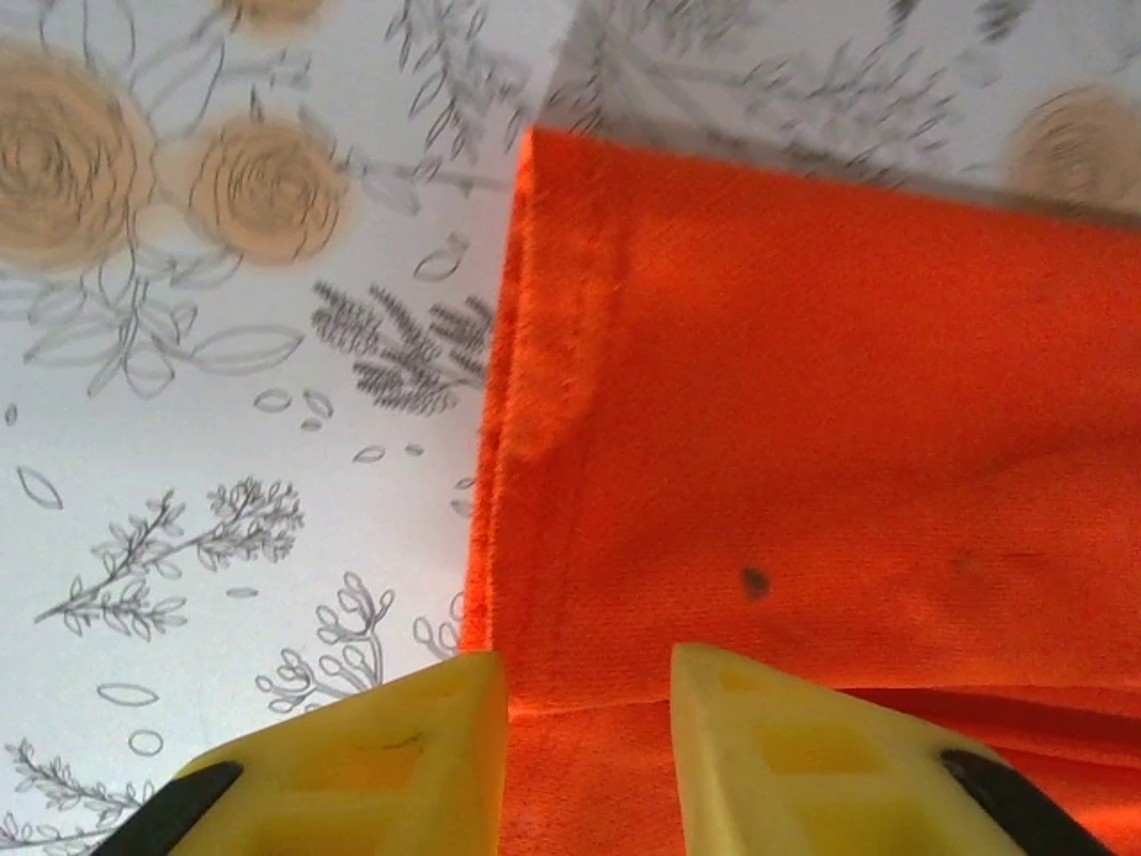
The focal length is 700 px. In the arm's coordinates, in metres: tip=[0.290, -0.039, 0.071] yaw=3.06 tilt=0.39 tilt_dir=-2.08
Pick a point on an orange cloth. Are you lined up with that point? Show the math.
Orange cloth: at (813, 427)
Spot straight below the gripper: (560, 606)
Error right in the image ≈ 0.052 m
Error up in the image ≈ 0.029 m
Image right, in the arm's axes = (cos(yaw), sin(yaw)) = (cos(3.06), sin(3.06)) = (-0.997, 0.082)
Image up, in the arm's axes = (-sin(yaw), cos(yaw)) = (-0.082, -0.997)
Move = error right * image right + error up * image up = 0.052 * (-0.997, 0.082) + 0.029 * (-0.082, -0.997) = (-0.054, -0.025) m
Target = tip + move = (0.290, -0.039) + (-0.054, -0.025) = (0.236, -0.064) m
Length of the move = sqrt((-0.054)^2 + (-0.025)^2) = 0.060 m
Lined up (within 0.02 m)? 0.060 >= 0.02, so no
